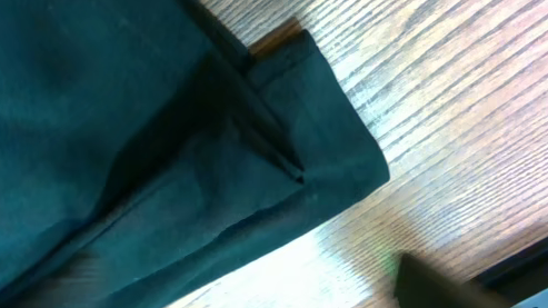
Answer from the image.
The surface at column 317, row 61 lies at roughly 14.4 cm from the camera.
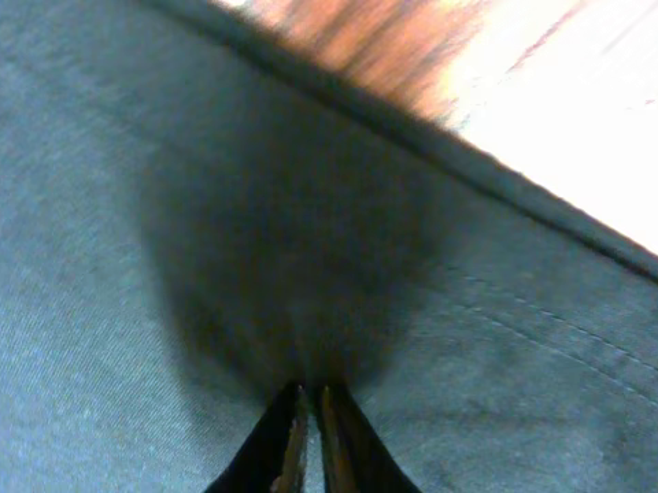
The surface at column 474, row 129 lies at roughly 6.7 cm from the camera.
